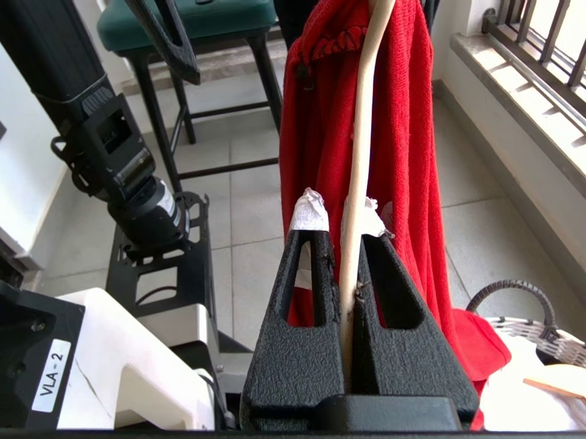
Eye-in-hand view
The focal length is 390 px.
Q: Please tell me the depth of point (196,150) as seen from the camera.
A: 159.7 cm
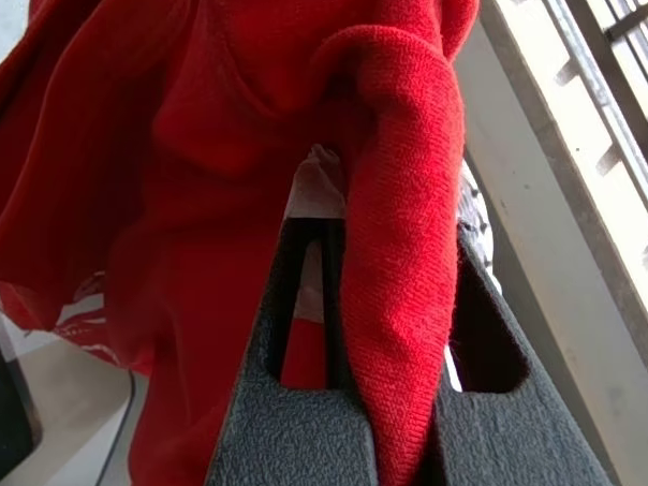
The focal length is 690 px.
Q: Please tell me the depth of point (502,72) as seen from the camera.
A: 96.4 cm
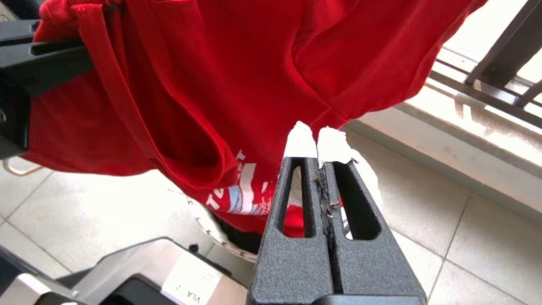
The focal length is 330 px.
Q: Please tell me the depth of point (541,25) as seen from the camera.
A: 62.8 cm
